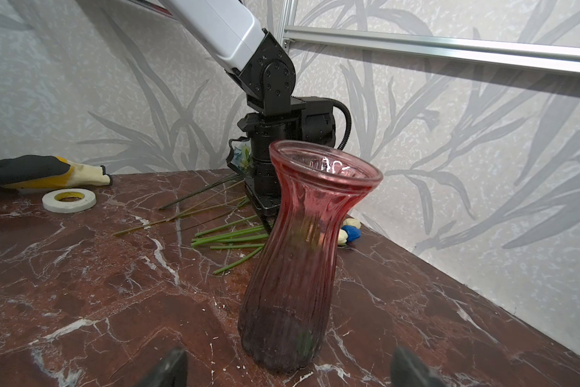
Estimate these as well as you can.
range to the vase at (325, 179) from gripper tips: 0.11 meters
